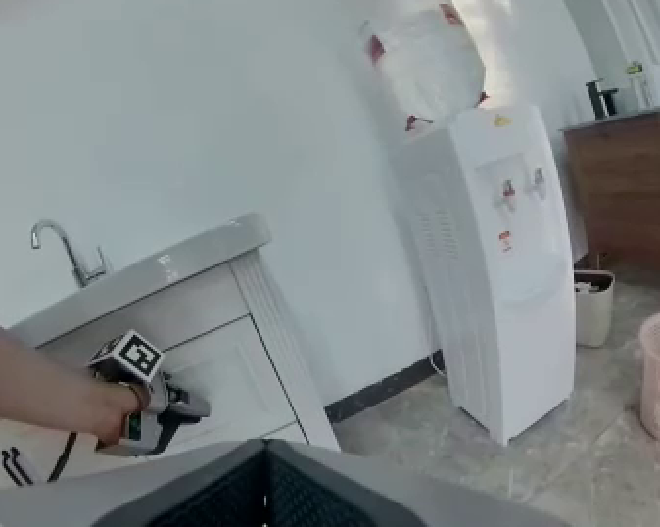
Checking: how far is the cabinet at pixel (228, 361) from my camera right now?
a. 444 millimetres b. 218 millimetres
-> a.
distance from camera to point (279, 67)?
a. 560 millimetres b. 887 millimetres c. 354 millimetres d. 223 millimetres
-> b.
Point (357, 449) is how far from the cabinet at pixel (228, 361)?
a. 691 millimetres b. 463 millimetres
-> a.
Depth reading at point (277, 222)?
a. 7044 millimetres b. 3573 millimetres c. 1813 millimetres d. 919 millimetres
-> d.
